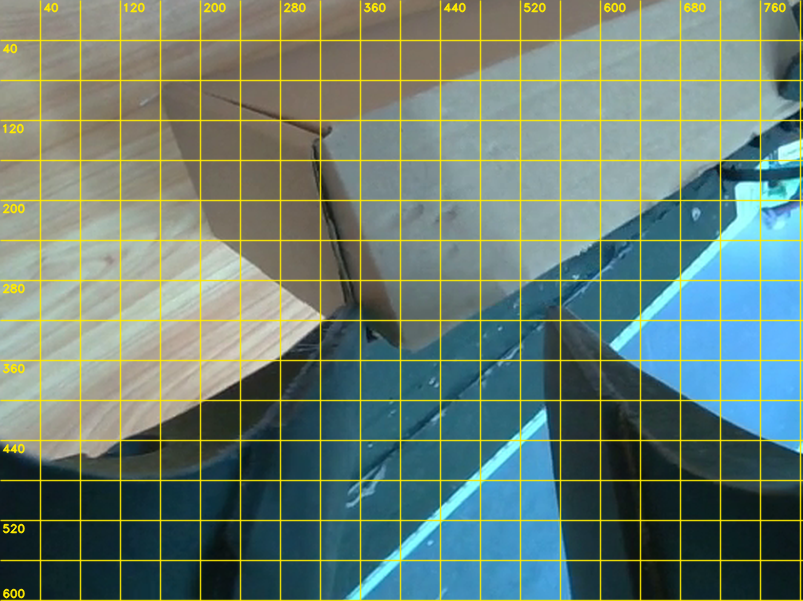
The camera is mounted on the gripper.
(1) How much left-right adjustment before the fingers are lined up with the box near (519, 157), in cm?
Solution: right by 1.6
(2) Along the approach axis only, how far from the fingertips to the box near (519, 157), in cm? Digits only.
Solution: 3.3
